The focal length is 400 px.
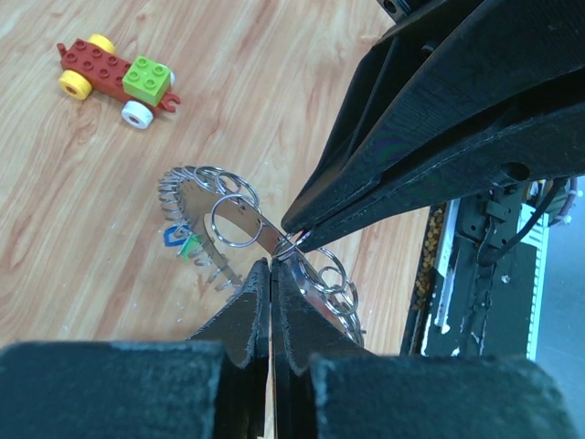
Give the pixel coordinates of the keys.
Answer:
[180, 238]

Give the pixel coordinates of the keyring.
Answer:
(195,194)

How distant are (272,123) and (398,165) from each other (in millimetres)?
318

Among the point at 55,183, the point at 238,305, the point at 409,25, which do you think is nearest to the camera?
the point at 238,305

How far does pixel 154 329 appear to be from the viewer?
0.336 metres

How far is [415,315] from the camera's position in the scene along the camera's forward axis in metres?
0.420

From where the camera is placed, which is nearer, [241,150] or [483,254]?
[241,150]

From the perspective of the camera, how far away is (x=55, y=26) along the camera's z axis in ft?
1.279

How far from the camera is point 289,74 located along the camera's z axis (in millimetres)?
448

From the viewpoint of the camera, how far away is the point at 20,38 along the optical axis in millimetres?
377

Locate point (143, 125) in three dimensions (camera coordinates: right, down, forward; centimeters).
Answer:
(-14.3, -9.0, 37.3)

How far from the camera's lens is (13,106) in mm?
357

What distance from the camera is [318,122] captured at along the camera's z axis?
0.441 meters

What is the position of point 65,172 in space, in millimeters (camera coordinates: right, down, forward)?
(-209, -43, 353)

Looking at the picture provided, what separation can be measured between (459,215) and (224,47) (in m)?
0.324

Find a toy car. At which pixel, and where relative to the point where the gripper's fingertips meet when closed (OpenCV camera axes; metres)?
(118, 75), offset (-0.153, -0.152, 0.209)

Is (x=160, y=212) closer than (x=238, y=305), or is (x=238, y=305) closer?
(x=238, y=305)

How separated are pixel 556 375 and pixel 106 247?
0.477 meters

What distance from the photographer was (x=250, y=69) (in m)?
0.436

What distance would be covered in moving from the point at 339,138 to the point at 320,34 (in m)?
0.374
